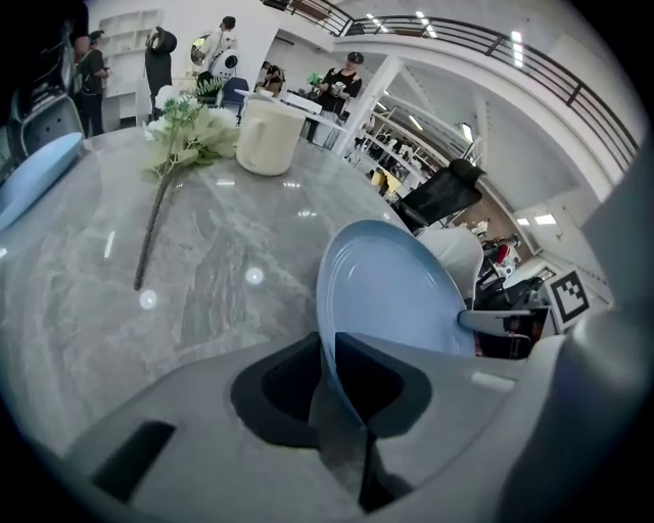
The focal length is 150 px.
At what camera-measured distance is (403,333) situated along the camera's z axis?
152 millimetres

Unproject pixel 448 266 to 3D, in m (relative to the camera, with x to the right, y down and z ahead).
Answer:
(0.747, 0.055, 0.810)

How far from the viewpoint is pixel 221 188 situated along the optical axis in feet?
0.511

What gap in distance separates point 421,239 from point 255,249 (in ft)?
3.051

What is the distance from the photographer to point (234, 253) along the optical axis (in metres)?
0.125

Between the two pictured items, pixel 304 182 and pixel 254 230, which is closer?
pixel 254 230

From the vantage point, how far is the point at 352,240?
160mm

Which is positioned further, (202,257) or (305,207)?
(305,207)

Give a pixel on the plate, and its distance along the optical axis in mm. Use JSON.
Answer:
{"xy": [393, 297], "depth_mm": 167}

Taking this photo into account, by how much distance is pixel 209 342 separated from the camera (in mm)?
82

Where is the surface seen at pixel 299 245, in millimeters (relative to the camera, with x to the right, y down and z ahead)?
(-29, -13, 165)

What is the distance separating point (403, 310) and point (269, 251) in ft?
0.528

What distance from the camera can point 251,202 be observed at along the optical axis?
0.166m

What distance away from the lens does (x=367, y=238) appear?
0.573ft

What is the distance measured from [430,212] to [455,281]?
0.512 meters

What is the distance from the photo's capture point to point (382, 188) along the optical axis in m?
1.221

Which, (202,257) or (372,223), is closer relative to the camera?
(202,257)

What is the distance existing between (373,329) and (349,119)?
3601mm
